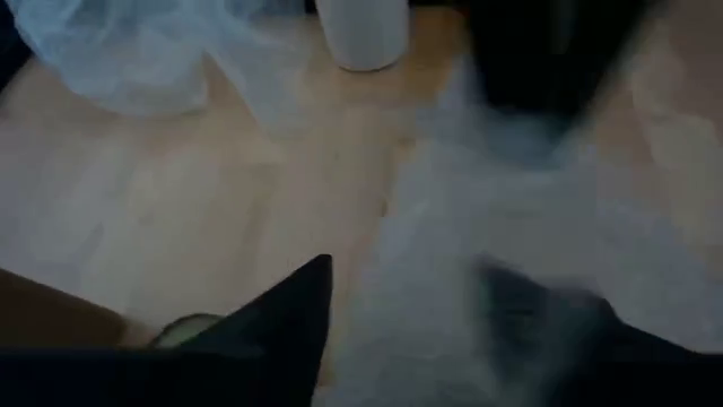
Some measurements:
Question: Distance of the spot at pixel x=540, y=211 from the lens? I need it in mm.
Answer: 235

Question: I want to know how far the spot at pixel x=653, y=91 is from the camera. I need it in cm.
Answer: 26.9

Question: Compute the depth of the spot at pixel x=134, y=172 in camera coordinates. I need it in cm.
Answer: 30.3

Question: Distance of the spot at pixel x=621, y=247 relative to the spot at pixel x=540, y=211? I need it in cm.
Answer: 4.9

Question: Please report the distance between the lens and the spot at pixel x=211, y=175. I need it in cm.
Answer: 28.7

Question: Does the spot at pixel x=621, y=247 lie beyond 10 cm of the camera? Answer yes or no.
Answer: yes

